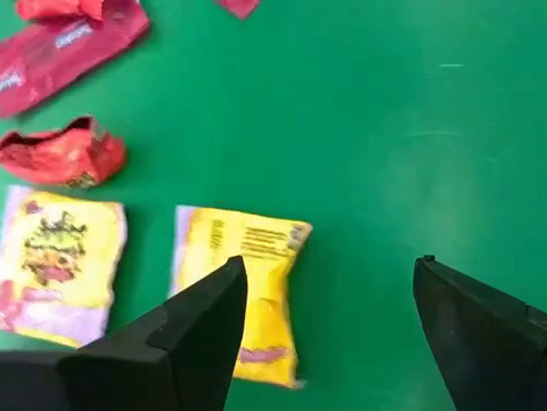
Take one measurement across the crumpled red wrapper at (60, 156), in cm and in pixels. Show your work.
Real size: about 6.4 cm
Edge pixels: (4, 169), (122, 143)
Size in pixels = sqrt((122 - 4)^2 + (169 - 143)^2) = 121 px
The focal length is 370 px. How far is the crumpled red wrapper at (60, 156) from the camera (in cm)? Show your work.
Depth = focal length * real size / size in pixels = 370 * 6.4 / 121 = 19.6 cm
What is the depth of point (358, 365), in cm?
17.6
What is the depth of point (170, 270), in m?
0.200
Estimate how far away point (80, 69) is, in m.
0.225
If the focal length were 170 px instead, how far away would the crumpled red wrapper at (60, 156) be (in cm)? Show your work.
Depth = focal length * real size / size in pixels = 170 * 6.4 / 121 = 9.0 cm
